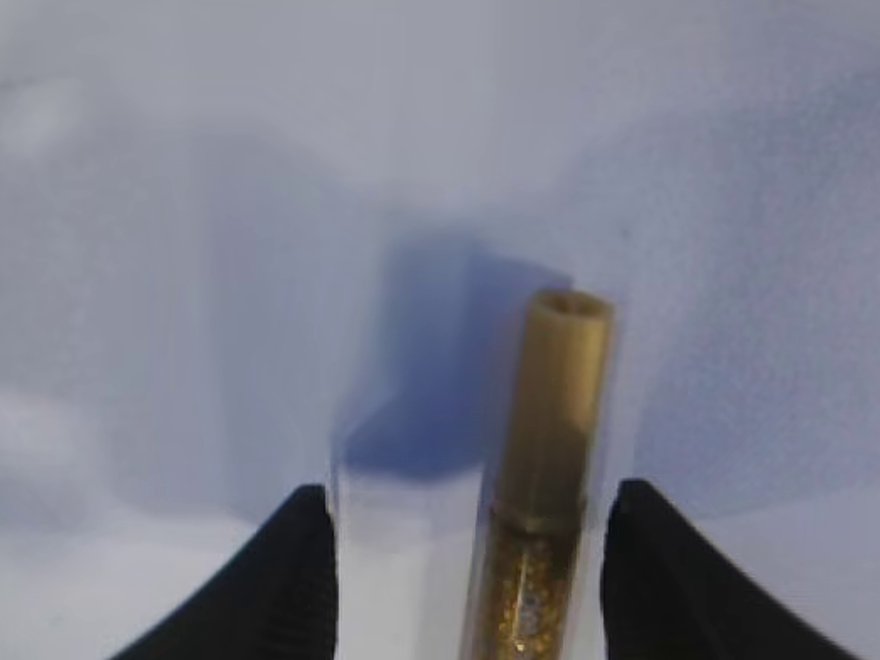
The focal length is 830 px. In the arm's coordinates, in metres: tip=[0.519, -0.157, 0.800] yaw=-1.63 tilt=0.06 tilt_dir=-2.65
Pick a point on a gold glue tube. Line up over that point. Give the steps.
Gold glue tube: pixel (536, 507)
Where the gripper would land: (465, 475)
Gap right in the image ≈ 0.009 m
Gap up in the image ≈ 0.003 m
Image right, in the arm's axes = (cos(yaw), sin(yaw)) = (cos(-1.63), sin(-1.63)) = (-0.059, -0.998)
Image up, in the arm's axes = (-sin(yaw), cos(yaw)) = (0.998, -0.059)
Move = gap right × image right + gap up × image up = 0.009 × (-0.059, -0.998) + 0.003 × (0.998, -0.059) = (0.002, -0.009) m
Target = tip + move = (0.519, -0.157) + (0.002, -0.009) = (0.521, -0.166) m
Length of the move = √(0.002² + (-0.009)²) = 0.009 m
Lined up to begin with (within 0.02 m)? 0.009 < 0.02, so yes
